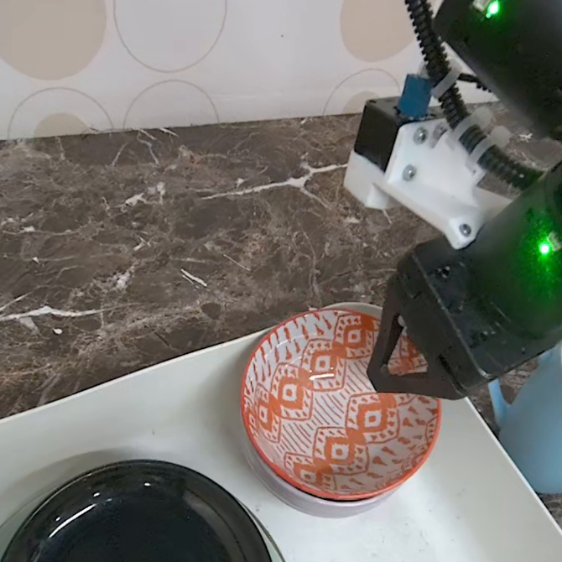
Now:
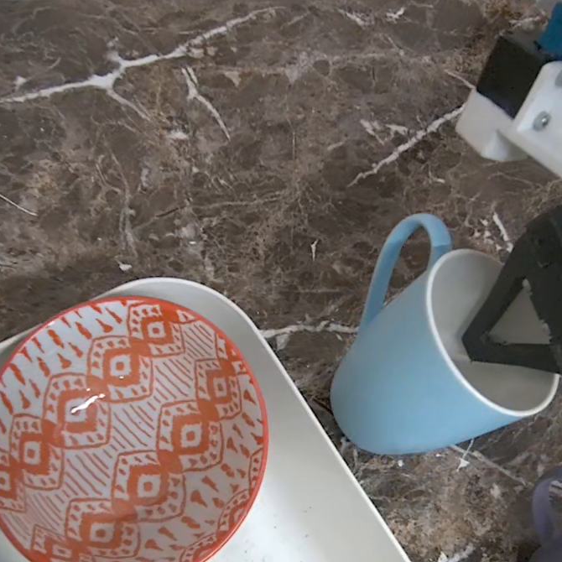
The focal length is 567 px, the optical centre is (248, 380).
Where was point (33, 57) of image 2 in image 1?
[249, 165]
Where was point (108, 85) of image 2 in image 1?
[301, 185]
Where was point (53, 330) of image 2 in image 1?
[287, 328]
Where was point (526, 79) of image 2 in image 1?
moved
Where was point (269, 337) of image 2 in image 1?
hidden
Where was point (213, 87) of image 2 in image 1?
hidden
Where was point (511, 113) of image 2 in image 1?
moved
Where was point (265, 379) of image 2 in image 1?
hidden
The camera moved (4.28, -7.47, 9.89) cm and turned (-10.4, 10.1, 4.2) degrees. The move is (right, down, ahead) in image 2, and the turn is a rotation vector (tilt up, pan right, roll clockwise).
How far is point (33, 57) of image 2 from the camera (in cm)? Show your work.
Match in image 1: (249, 165)
Lens distortion: small, but non-square pixels can throw off triangulation
Depth ≈ 41.0 cm
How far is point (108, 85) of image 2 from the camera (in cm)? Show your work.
Match in image 1: (301, 185)
Lens distortion: small, but non-square pixels can throw off triangulation
Depth ≈ 41.7 cm
